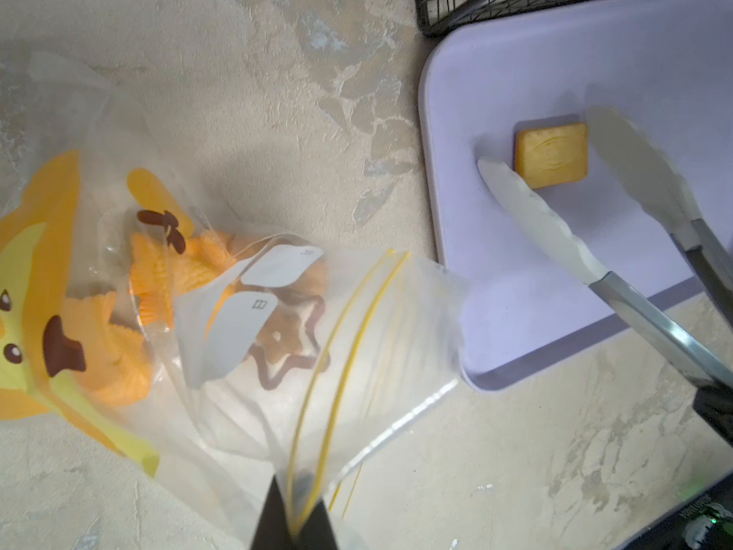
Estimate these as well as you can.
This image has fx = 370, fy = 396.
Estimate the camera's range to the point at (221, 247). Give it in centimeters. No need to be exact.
It's 17 centimeters away.
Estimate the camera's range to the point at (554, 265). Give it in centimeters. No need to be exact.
It's 30 centimeters away.
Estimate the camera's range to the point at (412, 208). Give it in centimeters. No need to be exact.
It's 24 centimeters away.
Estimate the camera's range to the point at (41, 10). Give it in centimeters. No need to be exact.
It's 14 centimeters away.
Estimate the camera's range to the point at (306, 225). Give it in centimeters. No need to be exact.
It's 21 centimeters away.
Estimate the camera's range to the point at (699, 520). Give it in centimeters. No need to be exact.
It's 43 centimeters away.
